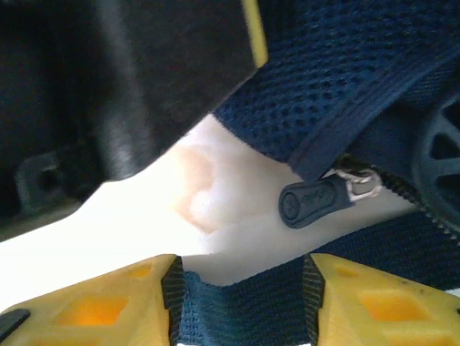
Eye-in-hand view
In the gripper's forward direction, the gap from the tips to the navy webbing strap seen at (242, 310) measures 1 centimetre.
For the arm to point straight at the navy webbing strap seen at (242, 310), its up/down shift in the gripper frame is 2.9 cm down.
